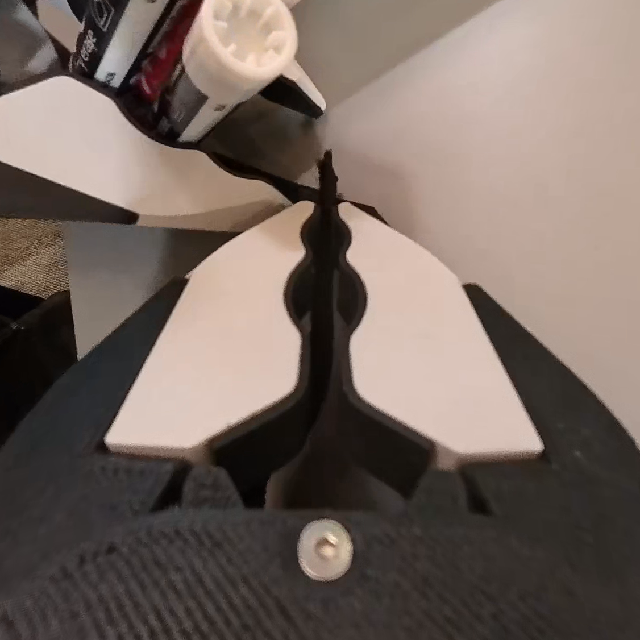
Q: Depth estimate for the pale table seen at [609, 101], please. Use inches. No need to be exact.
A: That's 5 inches.
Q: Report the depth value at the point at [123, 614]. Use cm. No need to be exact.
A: I'd say 5 centimetres.
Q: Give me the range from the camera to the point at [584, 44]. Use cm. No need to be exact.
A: 13 centimetres.
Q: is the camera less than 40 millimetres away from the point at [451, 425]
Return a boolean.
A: False
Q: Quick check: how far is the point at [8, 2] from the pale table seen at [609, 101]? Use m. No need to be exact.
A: Roughly 0.17 metres.
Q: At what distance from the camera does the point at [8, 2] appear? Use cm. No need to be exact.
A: Somewhere near 11 centimetres.
